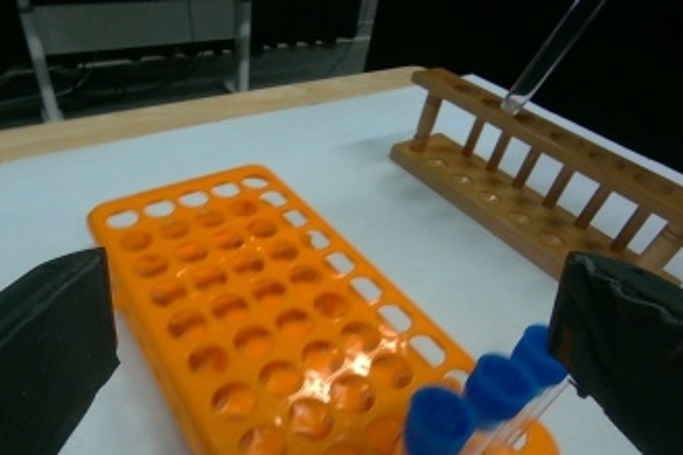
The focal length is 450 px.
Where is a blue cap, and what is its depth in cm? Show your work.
Position in the image: (439, 424)
Endpoints: (408, 421), (468, 436)
Span in pixels = √((468 - 408)² + (436 - 421)²) = 62 px
True span ≈ 1.5 cm
Distance = focal length × true span / span in pixels = 450 × 1.5 / 62 = 10.9 cm
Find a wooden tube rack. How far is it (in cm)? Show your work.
Position in the image: (547, 233)
Endpoints: (416, 133), (672, 257)
Span in pixels = √((672 - 416)² + (257 - 133)²) = 284 px
True span ≈ 21.5 cm
Distance = focal length × true span / span in pixels = 450 × 21.5 / 284 = 34.1 cm
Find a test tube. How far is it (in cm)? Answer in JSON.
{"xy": [574, 28], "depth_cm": 27.1}
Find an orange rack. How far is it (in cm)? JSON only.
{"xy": [293, 350], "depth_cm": 20.5}
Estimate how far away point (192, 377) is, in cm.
18.9
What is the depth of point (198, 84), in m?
2.027
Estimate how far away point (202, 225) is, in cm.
26.8
